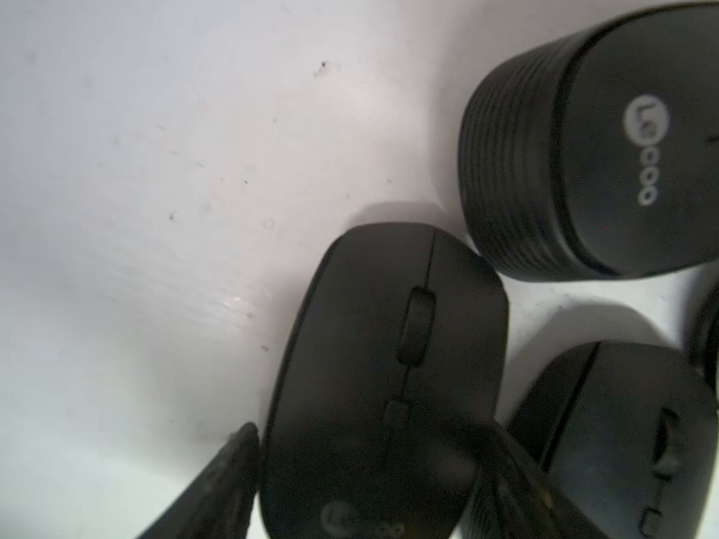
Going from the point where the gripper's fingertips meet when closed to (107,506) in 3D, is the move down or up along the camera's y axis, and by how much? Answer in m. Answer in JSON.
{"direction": "down", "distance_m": 0.026}

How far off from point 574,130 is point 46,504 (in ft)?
0.60

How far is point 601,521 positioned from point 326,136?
0.12 m

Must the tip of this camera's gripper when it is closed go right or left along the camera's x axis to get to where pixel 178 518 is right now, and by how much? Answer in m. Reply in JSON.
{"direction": "left", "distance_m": 0.040}

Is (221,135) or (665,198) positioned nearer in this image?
(665,198)

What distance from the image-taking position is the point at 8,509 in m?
0.10

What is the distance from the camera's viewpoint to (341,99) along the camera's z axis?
8.3 centimetres

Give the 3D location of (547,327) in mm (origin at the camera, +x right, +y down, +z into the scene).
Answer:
(61, 18, 97)

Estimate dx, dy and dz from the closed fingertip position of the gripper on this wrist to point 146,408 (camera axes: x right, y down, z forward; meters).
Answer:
(-0.070, -0.007, 0.002)

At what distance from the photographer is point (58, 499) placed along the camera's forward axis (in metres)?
0.10

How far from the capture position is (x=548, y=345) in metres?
0.10

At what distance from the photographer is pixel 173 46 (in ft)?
0.26

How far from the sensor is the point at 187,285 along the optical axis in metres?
0.09

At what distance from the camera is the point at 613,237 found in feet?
0.21

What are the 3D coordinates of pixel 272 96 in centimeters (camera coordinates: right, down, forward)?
(-2.4, -4.4, 8.3)

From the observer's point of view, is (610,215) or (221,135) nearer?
(610,215)

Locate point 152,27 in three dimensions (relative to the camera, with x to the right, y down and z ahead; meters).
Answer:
(-0.054, -0.059, 0.079)

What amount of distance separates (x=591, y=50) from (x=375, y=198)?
55 millimetres

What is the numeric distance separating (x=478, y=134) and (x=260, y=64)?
0.196ft

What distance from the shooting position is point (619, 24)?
0.193 feet

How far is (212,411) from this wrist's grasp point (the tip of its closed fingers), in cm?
5.0

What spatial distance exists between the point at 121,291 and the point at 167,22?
7.0cm

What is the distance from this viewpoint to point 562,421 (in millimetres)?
82

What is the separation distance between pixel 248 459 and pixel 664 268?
116 mm

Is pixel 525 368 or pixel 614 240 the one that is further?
pixel 525 368
